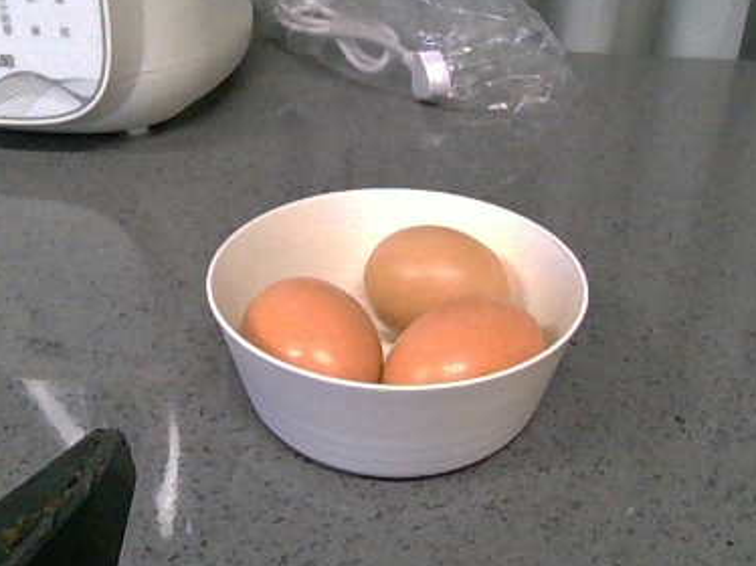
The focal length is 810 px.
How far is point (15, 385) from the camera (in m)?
0.28
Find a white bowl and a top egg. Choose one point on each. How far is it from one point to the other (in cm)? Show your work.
White bowl: at (362, 427), depth ≈ 21.8 cm
Top egg: at (429, 265), depth ≈ 27.1 cm
Offset in the image plane ≈ 4.9 cm
Depth offset = 27.1 - 21.8 = 5.3 cm
Total distance = sqrt(offset in the image plane^2 + depth offset^2) = sqrt(4.9^2 + 5.3^2) = 7.2 cm
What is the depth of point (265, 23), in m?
0.66
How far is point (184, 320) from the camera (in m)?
0.31
